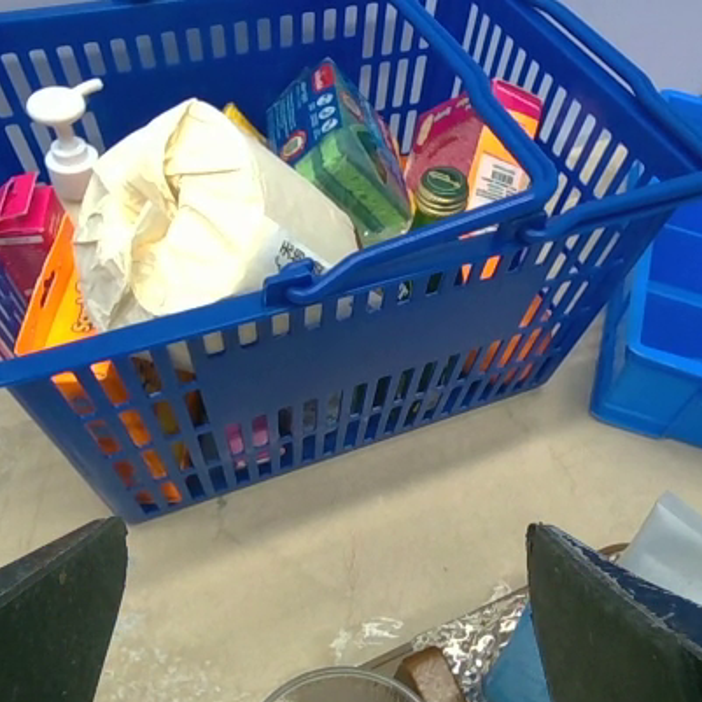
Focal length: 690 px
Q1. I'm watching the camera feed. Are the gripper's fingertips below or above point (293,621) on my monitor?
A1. above

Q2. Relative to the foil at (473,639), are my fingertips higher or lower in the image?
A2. higher

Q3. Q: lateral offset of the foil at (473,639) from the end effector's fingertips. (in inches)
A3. 2.4 in to the right

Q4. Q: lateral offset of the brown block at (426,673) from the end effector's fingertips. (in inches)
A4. 1.5 in to the right

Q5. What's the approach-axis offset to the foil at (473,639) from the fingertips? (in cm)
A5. approximately 5.7 cm

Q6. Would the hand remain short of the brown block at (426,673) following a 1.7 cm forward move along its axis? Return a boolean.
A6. true

